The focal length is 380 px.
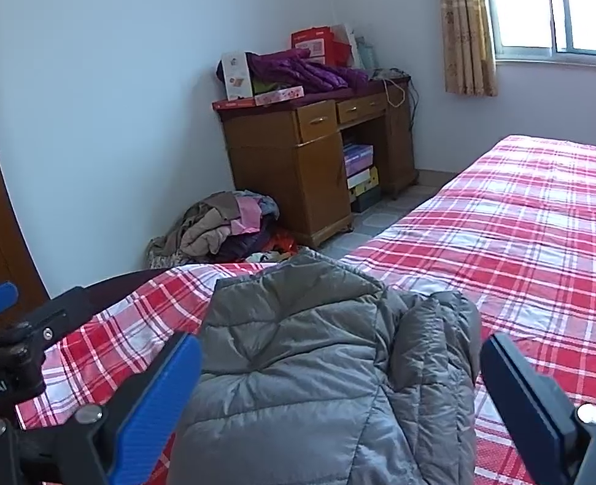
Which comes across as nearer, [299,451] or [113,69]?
[299,451]

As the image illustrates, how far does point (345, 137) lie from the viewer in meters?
2.122

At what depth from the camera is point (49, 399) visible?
39.7 centimetres

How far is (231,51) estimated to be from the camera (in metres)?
1.852

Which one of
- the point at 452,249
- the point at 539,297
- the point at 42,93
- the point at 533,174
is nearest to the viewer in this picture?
the point at 539,297

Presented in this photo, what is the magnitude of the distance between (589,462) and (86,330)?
25.47 inches

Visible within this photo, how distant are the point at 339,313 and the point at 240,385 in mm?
115

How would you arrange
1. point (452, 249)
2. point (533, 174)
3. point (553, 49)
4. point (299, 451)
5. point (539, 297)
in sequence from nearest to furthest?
point (299, 451), point (539, 297), point (452, 249), point (533, 174), point (553, 49)

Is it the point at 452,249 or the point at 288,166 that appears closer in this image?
the point at 452,249

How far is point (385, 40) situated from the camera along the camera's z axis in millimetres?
2199

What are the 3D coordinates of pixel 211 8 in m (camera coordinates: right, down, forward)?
(-0.490, -1.233, 1.688)

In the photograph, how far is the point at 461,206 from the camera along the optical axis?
75.1 centimetres

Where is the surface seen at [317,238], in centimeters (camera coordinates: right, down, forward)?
(9.7, -2.1, 186.9)

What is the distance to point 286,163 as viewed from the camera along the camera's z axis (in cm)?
173.1

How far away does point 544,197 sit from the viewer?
2.362 feet

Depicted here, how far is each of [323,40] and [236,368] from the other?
2.124 m

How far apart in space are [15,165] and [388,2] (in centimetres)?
231.6

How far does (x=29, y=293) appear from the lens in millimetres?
1180

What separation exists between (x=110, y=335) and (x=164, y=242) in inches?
50.40

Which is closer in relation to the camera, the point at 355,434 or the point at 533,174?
the point at 355,434

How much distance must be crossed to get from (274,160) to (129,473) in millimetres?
1760

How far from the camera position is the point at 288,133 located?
5.380ft

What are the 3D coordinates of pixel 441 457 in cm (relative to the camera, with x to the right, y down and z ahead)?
(9.1, 14.4, 20.7)
